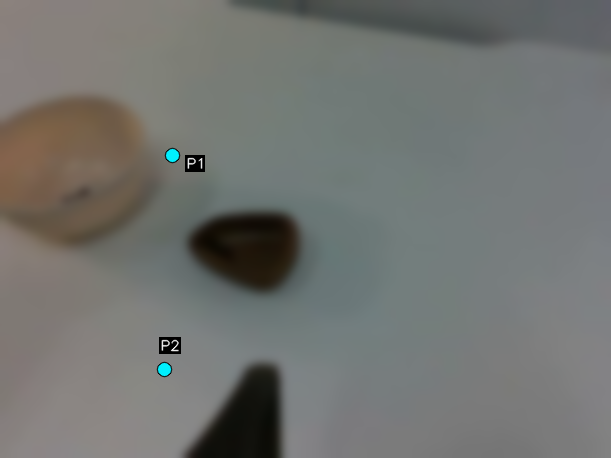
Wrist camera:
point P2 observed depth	17.0 inches.
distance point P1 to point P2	9.7 inches.
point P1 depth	23.3 inches.
